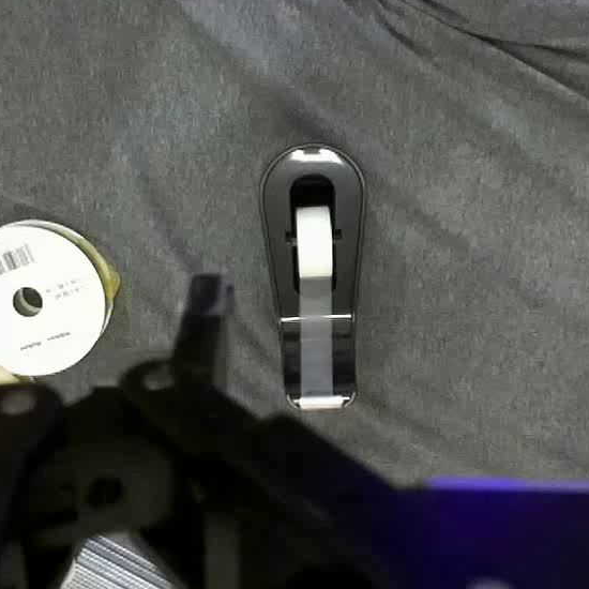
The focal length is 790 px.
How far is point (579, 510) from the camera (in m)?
0.093
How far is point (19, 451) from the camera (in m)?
0.097
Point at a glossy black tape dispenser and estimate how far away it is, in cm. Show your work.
Location: (348, 275)
Edges: (313, 144), (313, 410)
Size in the image = 410 - 144 = 266 px
Real size ≈ 15.8 cm
Distance = focal length · real size / size in the image = 790 · 15.8 / 266 = 46.9 cm
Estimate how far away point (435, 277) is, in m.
0.522
